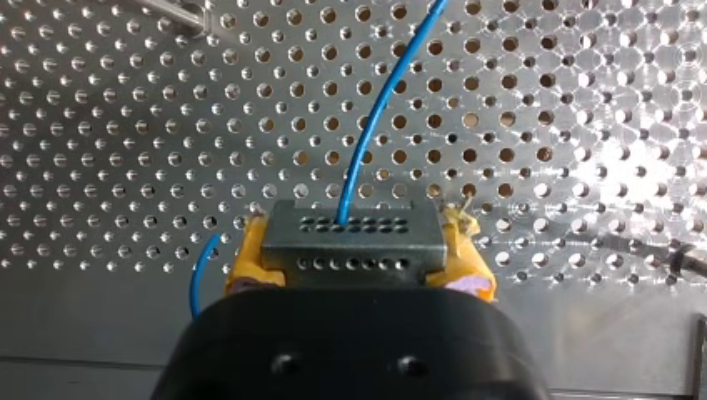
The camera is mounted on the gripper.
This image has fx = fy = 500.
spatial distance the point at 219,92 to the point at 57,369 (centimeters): 22.8
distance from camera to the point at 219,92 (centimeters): 30.2
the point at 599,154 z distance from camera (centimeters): 27.5
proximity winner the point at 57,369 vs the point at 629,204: point at 629,204
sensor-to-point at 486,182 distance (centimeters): 28.6
